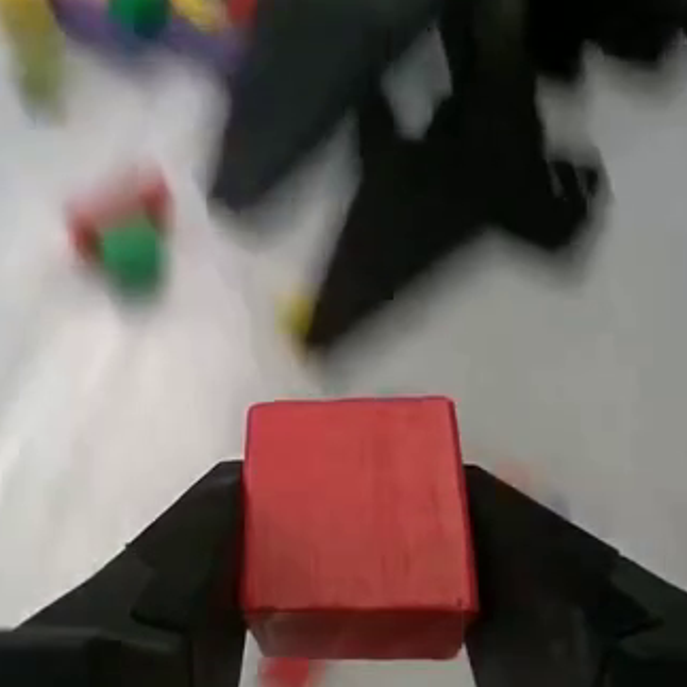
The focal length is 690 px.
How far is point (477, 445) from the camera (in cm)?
40.0
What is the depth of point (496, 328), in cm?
43.7
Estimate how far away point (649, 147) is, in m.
0.538
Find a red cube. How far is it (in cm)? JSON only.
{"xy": [358, 554], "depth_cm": 8.8}
